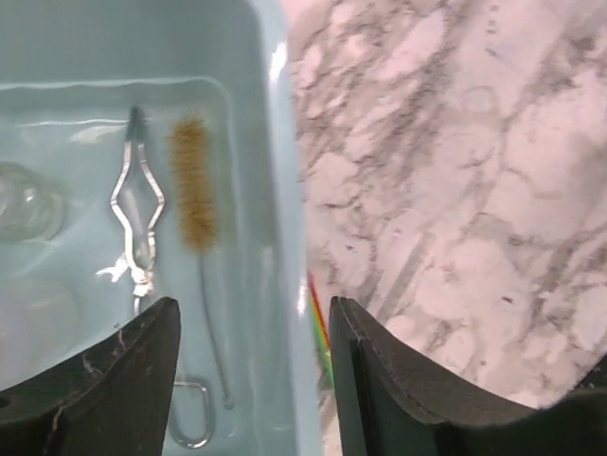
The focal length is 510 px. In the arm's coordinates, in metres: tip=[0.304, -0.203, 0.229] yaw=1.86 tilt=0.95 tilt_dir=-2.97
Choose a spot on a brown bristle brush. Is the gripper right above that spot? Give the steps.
Brown bristle brush: pixel (189, 140)
Where the gripper would land: (221, 291)
Error right in the image ≈ -0.023 m
Error up in the image ≈ 0.104 m
Image right, in the arm's axes = (cos(yaw), sin(yaw)) = (cos(1.86), sin(1.86)) = (-0.285, 0.958)
Image up, in the arm's axes = (-sin(yaw), cos(yaw)) = (-0.958, -0.285)
Move = error right × image right + error up × image up = -0.023 × (-0.285, 0.958) + 0.104 × (-0.958, -0.285) = (-0.093, -0.052) m
Goal = tip + move = (0.304, -0.203) + (-0.093, -0.052) = (0.211, -0.255) m
Distance to move = √((-0.093)² + (-0.052)²) = 0.107 m
Lined up (within 0.02 m)? 0.107 ≥ 0.02, so no
